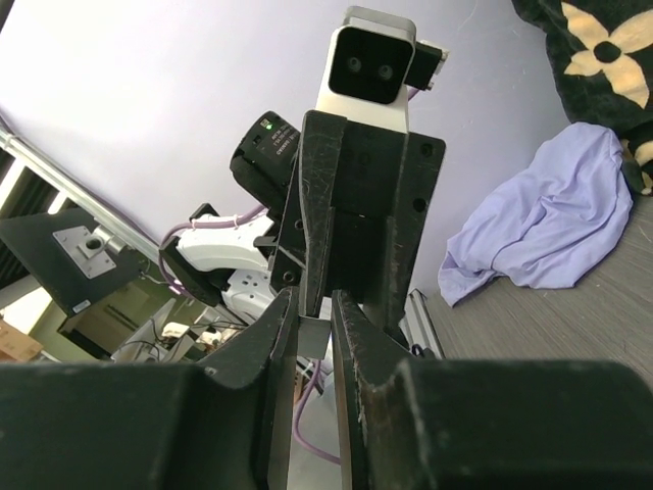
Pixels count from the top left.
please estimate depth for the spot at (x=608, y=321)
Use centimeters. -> 42.3 centimeters
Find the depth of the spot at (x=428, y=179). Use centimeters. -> 20.7 centimeters
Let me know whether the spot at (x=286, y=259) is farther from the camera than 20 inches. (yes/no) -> no
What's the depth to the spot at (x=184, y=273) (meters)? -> 0.538 meters
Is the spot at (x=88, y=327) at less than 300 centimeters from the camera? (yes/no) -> no
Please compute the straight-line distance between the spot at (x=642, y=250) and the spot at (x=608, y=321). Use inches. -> 3.8 inches
